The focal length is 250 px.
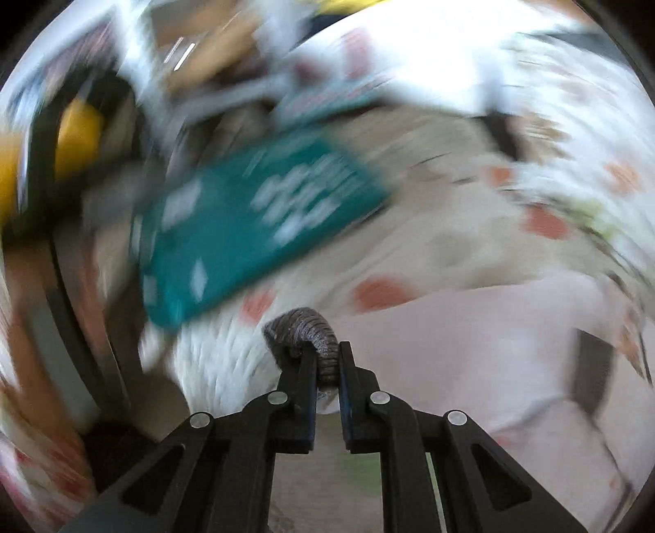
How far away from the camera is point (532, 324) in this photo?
185mm

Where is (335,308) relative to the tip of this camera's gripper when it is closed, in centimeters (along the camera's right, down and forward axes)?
(0.9, -1.0, 10.8)

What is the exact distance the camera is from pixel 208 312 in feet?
0.82

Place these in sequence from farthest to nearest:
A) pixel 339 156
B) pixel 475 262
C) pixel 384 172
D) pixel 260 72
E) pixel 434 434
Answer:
pixel 260 72
pixel 384 172
pixel 339 156
pixel 475 262
pixel 434 434

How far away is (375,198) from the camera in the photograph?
292 mm

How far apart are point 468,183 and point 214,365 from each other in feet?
1.41

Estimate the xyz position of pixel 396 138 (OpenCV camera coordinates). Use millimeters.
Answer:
(147, -290, 438)

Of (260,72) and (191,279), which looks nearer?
(191,279)

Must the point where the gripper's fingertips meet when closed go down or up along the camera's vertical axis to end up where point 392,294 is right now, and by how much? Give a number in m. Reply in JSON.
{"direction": "up", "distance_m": 0.024}

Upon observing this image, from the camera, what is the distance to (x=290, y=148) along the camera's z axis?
0.33 metres

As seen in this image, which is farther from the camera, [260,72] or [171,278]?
[260,72]

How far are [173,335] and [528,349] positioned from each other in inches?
14.37

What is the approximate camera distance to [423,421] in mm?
66

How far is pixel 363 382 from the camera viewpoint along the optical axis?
3.40 inches

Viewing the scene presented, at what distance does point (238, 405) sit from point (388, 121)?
556mm

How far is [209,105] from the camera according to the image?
512 mm

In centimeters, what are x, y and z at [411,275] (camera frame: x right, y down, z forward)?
(9.0, -0.6, 24.8)

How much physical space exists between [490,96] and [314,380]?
725 mm

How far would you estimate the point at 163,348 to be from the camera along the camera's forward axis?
0.796ft

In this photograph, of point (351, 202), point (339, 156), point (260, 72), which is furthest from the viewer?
point (260, 72)

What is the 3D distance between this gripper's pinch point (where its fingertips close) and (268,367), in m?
0.10

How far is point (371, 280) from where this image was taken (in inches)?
9.93

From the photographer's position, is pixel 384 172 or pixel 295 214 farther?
pixel 384 172

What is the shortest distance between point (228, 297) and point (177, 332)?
0.233 ft

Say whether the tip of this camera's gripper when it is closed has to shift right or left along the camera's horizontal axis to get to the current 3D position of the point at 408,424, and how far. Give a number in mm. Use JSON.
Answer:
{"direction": "right", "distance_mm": 23}

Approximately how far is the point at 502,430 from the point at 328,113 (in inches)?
22.45

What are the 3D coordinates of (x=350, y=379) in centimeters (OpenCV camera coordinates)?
(1.0, 3.6, 8.8)
